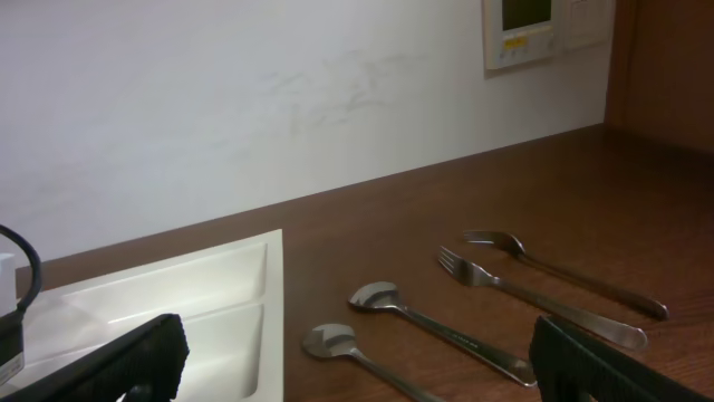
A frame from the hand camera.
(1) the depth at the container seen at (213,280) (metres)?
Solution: 0.42
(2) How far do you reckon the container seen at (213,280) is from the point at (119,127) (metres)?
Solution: 0.31
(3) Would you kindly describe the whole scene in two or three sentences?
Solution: Several metal utensils are laid out on a brown wooden surface, with a white compartmented tray to their left. Behind them is a pale wall with a panel that has a dark screen mounted on it. Dark gripper fingers reach in from the bottom of the view.
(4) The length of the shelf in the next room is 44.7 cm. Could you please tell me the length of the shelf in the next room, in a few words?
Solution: 44.7 cm
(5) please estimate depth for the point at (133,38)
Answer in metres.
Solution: 0.50
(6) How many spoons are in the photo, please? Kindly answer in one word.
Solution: Two
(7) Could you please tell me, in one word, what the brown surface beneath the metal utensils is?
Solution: Table
